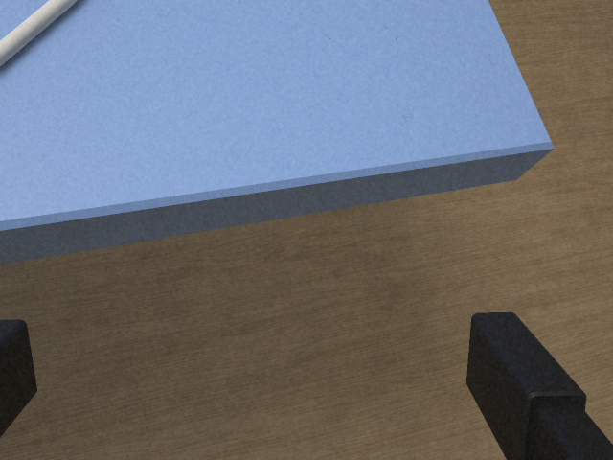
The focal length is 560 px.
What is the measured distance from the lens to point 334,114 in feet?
0.624

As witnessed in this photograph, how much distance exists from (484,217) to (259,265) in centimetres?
52.7

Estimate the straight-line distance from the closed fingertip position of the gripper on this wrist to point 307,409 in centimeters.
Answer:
96.1

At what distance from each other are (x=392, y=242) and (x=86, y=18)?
105.0cm

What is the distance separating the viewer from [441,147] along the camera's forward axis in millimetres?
194

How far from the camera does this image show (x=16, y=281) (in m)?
1.015

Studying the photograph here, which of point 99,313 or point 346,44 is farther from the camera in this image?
point 99,313

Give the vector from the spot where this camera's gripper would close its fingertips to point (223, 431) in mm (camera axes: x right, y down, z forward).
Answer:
(-134, 328, 868)

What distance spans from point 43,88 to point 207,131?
0.051 meters

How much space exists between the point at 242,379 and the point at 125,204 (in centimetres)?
91.5

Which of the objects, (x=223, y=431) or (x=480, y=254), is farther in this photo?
(x=480, y=254)

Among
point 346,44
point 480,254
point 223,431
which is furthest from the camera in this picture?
point 480,254

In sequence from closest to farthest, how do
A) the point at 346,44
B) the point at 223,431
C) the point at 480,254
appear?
the point at 346,44 → the point at 223,431 → the point at 480,254

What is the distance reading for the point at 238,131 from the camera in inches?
7.09

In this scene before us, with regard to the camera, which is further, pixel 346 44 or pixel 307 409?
pixel 307 409

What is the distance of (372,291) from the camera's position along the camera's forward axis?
1148mm

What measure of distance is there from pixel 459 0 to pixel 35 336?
97.4 cm

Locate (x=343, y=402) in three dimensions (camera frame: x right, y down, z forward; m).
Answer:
(0.069, 0.323, 1.053)

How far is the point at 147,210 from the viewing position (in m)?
0.167

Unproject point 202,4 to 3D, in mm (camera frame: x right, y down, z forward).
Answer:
(-36, -78, 196)

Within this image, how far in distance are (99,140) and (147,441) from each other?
907 mm

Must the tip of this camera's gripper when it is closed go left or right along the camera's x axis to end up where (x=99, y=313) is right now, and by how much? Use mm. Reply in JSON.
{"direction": "left", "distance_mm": 365}

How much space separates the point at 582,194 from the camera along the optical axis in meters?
1.352

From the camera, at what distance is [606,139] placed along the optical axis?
143.3cm

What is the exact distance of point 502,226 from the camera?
1271 mm

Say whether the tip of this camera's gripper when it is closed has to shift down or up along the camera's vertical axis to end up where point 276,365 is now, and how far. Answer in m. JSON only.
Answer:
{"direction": "down", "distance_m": 0.226}

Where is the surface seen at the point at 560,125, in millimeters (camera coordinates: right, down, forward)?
(641, -264, 1419)
